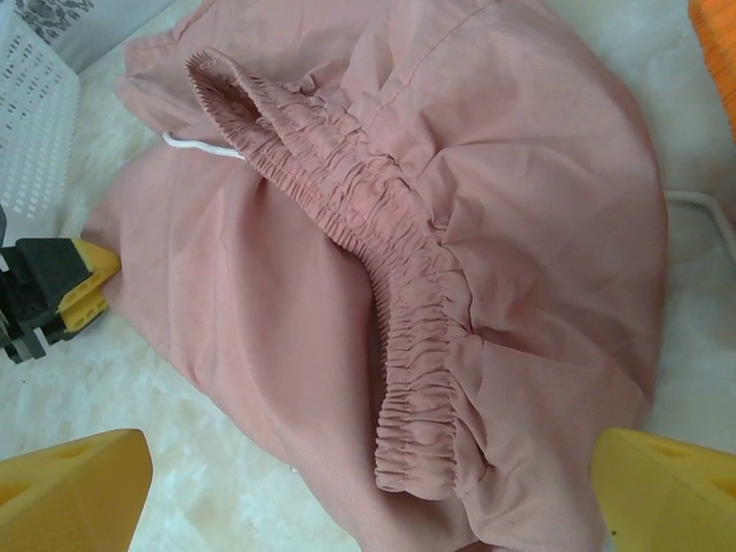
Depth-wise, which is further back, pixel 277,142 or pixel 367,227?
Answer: Pixel 277,142.
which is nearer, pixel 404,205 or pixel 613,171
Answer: Pixel 613,171.
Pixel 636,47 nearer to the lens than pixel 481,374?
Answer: No.
